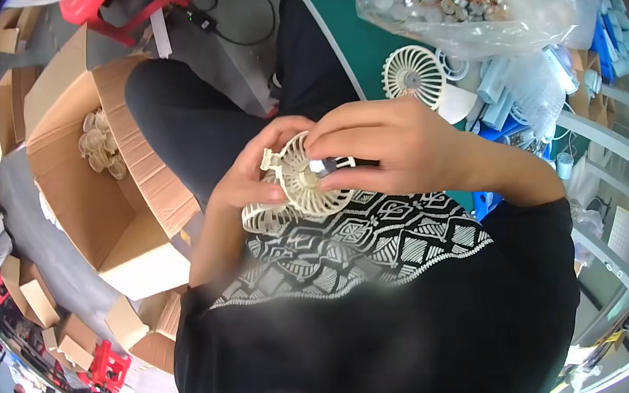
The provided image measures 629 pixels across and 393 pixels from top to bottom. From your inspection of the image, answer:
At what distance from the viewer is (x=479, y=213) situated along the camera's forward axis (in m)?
0.384

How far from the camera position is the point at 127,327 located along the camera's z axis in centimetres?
72.3

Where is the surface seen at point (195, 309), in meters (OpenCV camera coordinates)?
(-0.150, 0.139, 0.257)

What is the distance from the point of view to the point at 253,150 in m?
0.260

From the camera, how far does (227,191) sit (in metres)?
0.283

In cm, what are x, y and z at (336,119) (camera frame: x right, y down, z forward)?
(1.6, -5.8, 17.7)

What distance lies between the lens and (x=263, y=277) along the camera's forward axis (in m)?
0.277

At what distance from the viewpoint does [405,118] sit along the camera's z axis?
15.1 centimetres

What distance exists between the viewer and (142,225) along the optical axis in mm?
917

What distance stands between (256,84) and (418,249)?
34.19 inches

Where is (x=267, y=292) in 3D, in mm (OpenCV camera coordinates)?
(-54, 108, 258)

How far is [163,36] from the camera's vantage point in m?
0.620

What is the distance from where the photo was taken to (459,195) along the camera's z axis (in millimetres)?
386
